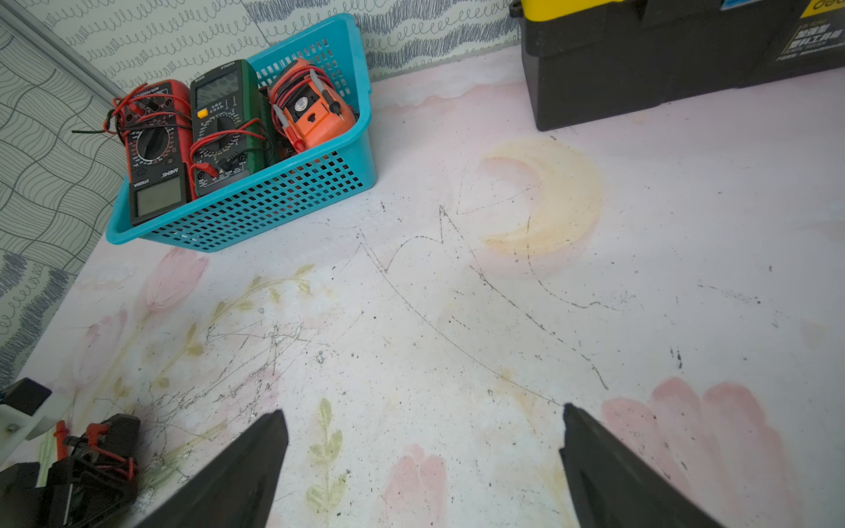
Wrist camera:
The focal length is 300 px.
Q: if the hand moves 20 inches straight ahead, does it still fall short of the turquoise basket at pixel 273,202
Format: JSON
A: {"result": false}
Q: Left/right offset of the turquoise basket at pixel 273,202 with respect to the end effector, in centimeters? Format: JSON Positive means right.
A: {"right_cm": -18.3}
